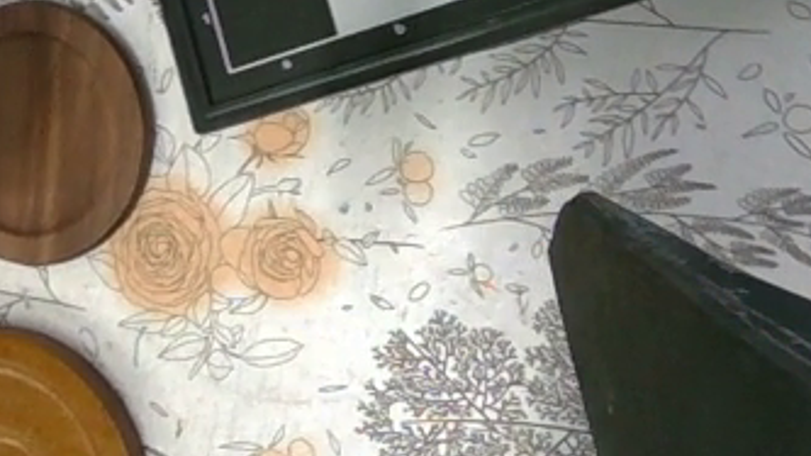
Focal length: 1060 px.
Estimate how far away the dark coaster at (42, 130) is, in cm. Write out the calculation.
Physical size ≈ 8.8 cm
Edge pixels: (22, 0), (71, 256)
Size in pixels = √((71 − 22)² + (256 − 0)²) = 261 px
Distance from the camera = focal length × physical size / size in pixels = 1060 × 8.8 / 261 = 35.7 cm
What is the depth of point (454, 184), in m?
0.316
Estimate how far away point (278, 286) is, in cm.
33.5
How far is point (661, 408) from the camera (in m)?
0.110
